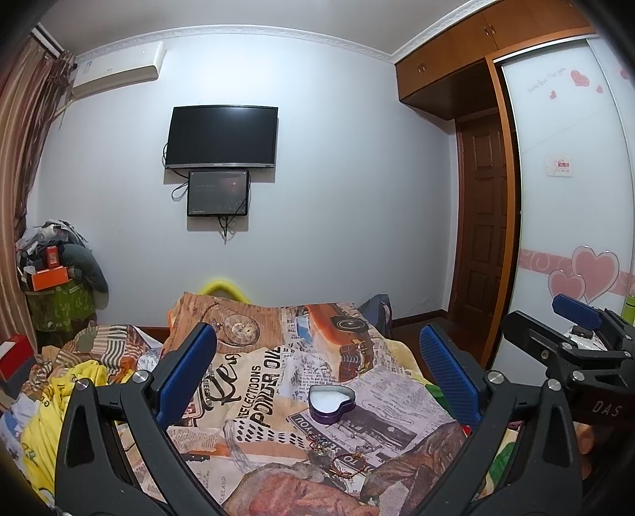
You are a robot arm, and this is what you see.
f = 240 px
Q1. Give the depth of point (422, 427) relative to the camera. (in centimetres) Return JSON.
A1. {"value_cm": 34.0}

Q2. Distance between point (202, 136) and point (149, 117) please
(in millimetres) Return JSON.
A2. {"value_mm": 498}

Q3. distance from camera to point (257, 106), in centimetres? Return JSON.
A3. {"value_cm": 137.3}

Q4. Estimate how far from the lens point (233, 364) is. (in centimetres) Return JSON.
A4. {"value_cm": 53.4}

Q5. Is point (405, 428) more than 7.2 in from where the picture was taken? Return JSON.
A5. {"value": true}

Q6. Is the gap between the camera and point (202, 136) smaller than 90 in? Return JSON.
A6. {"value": true}

